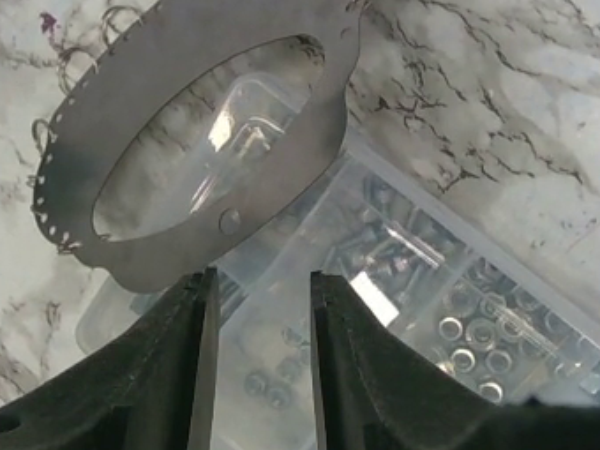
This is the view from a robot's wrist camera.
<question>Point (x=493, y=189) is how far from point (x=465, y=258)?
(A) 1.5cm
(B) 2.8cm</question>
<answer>(B) 2.8cm</answer>
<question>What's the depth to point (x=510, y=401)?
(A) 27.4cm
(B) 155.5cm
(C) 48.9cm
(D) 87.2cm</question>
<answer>(A) 27.4cm</answer>
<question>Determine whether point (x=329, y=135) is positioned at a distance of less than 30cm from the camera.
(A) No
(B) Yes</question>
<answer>(B) Yes</answer>
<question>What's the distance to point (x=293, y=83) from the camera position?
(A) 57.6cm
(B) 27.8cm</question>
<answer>(B) 27.8cm</answer>
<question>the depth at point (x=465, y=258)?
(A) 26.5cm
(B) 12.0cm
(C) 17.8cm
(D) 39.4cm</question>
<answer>(A) 26.5cm</answer>
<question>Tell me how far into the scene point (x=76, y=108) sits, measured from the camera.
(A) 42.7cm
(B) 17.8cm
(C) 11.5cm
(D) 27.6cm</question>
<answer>(D) 27.6cm</answer>
